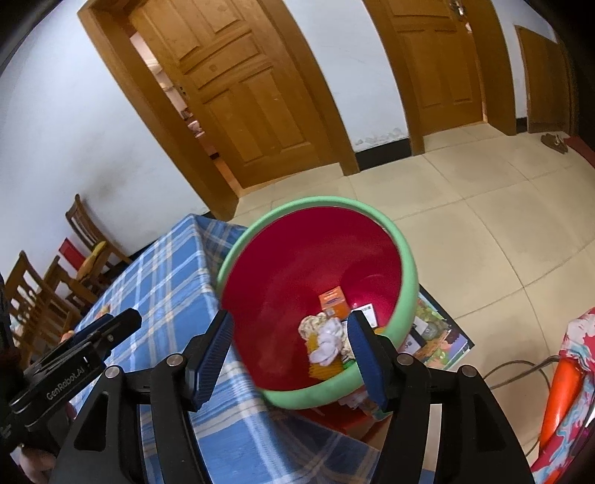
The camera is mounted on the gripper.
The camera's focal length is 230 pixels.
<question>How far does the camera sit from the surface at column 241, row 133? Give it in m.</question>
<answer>1.391 metres</answer>
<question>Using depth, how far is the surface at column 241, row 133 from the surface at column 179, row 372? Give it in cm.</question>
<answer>161.2 centimetres</answer>
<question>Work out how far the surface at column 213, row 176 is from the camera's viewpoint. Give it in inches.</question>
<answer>56.1 inches</answer>
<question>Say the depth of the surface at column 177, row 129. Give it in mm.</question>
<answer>1127 millimetres</answer>
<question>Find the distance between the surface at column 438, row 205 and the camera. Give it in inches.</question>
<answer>33.9 inches</answer>
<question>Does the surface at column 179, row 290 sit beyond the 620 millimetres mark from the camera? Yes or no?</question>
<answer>no</answer>
